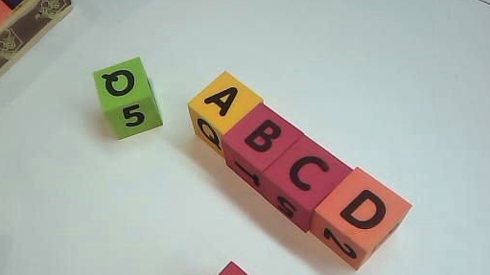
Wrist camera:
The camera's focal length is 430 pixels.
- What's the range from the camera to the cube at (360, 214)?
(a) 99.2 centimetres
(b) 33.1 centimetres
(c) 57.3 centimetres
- b
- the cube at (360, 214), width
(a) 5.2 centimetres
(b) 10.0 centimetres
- a
